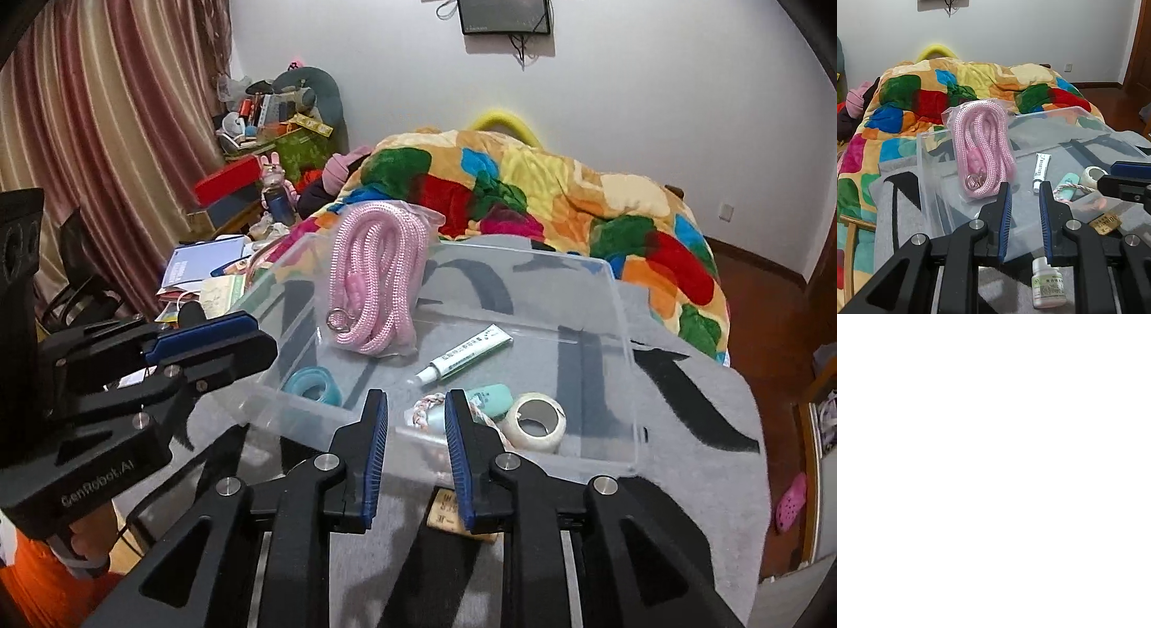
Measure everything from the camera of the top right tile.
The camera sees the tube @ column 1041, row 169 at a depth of 26.5 centimeters.
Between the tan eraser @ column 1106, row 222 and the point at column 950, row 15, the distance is 163.7 centimeters.
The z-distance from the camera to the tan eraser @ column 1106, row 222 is 19.2 centimeters.
